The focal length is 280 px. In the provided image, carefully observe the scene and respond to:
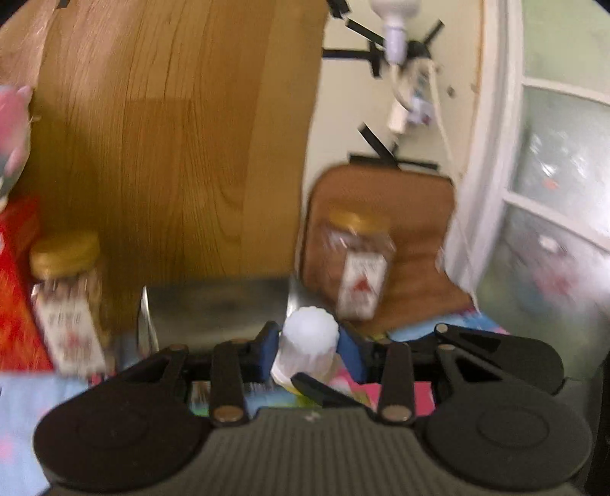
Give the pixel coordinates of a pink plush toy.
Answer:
[13, 137]

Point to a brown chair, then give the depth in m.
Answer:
(415, 213), 0.526 m

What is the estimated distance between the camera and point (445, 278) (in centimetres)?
61.1

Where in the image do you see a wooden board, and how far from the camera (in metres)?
(171, 133), 0.304 metres

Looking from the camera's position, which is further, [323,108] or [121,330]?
[323,108]

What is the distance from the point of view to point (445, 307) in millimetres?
493

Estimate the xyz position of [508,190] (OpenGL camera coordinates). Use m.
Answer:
(0.424, 0.155, -0.491)

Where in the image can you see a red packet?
(19, 289)

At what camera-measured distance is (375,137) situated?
17.17 inches

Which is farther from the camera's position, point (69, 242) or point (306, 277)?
point (306, 277)

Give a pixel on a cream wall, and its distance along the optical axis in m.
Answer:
[343,114], 0.398 m

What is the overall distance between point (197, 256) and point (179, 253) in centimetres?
2.7

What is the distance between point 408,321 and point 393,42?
42.5 centimetres

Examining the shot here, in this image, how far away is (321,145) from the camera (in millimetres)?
407

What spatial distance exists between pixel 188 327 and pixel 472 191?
624 millimetres

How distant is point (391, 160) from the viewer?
0.463 m

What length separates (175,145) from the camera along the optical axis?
31.3cm

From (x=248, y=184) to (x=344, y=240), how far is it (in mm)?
156

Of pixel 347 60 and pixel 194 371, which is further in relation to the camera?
pixel 347 60

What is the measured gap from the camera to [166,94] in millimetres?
276

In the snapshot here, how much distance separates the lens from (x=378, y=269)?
1.285 ft

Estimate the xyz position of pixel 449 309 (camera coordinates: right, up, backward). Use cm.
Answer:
(26.0, -9.0, -48.7)

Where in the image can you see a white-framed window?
(552, 152)
